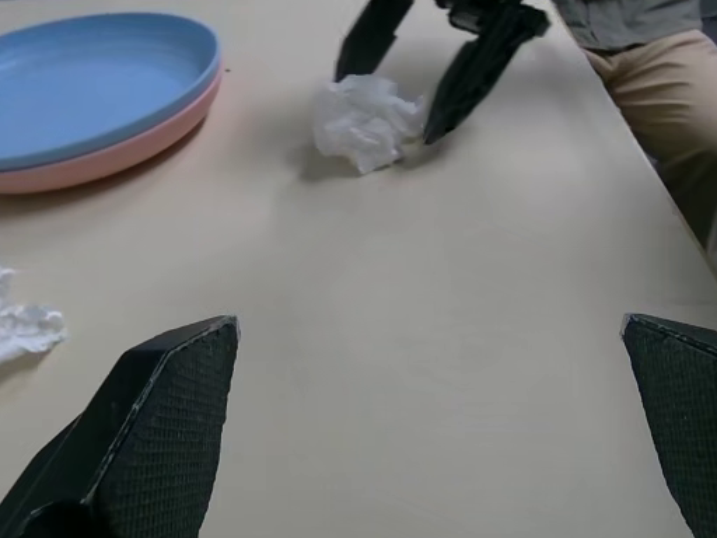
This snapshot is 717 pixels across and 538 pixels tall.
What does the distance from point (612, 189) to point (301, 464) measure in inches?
7.89

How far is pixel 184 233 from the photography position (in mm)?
266

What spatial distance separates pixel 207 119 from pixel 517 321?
23.6 centimetres

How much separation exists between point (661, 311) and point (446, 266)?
0.087 meters

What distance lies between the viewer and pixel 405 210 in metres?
0.267

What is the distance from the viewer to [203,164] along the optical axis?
12.25 inches

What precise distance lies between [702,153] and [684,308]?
75.5cm

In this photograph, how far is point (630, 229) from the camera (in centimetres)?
24.7

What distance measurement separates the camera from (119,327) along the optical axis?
0.223 m

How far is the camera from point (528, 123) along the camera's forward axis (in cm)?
32.0

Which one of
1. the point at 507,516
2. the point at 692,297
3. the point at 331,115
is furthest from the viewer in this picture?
the point at 331,115

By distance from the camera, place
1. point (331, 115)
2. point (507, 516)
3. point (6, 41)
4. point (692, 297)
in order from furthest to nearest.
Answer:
point (6, 41)
point (331, 115)
point (692, 297)
point (507, 516)

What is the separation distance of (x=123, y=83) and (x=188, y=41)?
0.170 feet

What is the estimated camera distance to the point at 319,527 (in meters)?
0.157

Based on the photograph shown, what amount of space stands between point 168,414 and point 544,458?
13.2cm

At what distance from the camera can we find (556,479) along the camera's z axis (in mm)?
161

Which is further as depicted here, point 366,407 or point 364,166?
point 364,166

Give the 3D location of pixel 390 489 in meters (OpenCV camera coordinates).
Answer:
(0.009, 0.067, 0.164)

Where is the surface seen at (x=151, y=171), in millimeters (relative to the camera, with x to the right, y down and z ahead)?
(-114, -53, 308)

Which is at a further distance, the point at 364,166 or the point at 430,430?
the point at 364,166

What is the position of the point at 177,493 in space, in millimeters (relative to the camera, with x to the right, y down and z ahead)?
(-24, 30, 72)

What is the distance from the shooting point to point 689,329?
86mm

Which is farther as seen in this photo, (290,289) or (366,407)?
(290,289)
